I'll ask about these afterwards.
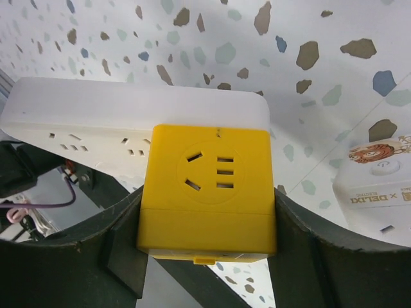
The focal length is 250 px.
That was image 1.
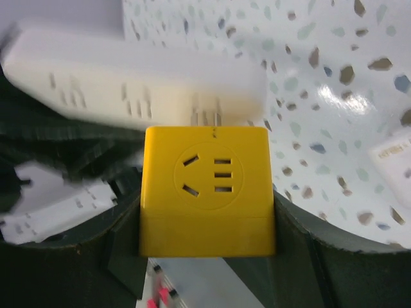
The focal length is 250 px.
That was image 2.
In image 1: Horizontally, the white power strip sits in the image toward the left.
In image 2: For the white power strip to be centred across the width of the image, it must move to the right.
